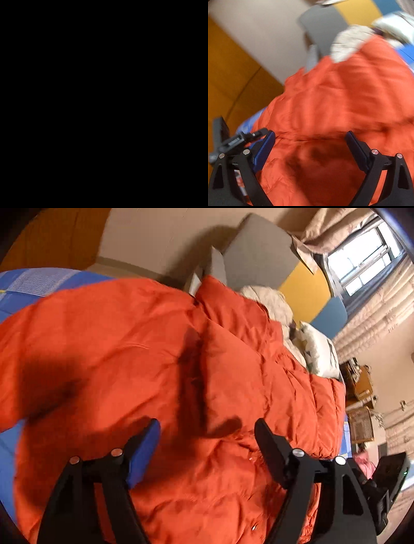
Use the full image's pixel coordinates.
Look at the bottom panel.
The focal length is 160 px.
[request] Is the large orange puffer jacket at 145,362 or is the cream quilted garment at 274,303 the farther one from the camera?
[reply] cream quilted garment
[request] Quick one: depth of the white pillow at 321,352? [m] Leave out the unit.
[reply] 0.709
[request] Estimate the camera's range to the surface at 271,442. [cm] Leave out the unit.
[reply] 8.7
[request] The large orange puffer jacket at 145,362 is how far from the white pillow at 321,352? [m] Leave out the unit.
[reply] 0.903
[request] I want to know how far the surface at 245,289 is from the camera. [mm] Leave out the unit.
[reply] 599
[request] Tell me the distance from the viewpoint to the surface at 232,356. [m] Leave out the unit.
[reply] 0.155
